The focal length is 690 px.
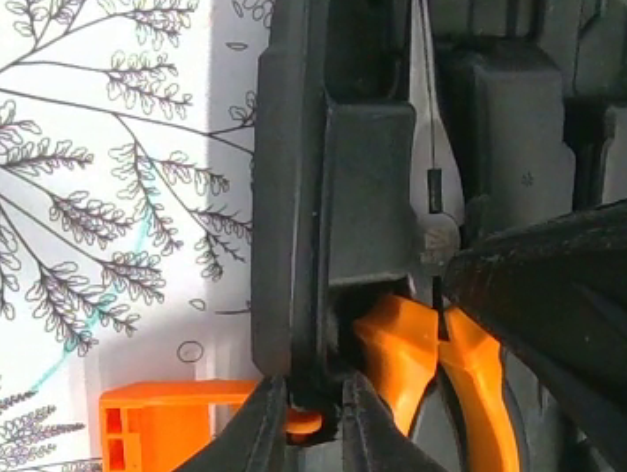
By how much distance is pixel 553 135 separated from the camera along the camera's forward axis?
0.175 metres

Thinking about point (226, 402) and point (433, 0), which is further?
point (433, 0)

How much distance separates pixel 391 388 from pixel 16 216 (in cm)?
9.0

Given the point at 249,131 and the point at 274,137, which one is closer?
the point at 274,137

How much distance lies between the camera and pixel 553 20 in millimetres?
192

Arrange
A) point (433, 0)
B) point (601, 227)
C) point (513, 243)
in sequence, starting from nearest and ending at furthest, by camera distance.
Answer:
point (601, 227), point (513, 243), point (433, 0)

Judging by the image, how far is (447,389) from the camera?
7.08 inches

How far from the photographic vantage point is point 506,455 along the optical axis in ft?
0.584

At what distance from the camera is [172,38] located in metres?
0.154

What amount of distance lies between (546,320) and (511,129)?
50 millimetres

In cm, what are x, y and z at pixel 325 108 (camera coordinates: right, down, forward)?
(0.3, -2.5, 14.2)

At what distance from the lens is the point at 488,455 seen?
0.593 ft

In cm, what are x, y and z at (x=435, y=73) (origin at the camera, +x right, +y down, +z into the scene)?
(2.9, -3.8, 16.5)

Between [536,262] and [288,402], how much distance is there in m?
0.060

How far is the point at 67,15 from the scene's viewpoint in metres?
0.144

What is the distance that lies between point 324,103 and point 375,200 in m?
0.024

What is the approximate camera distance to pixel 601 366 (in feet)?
0.441

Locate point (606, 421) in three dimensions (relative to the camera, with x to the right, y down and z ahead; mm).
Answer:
(59, 37, 134)

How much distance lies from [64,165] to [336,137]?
57mm

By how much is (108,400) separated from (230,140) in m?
0.065

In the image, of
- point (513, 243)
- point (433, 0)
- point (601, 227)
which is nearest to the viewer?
point (601, 227)

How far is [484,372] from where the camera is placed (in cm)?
17.2

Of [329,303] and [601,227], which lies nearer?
[601,227]
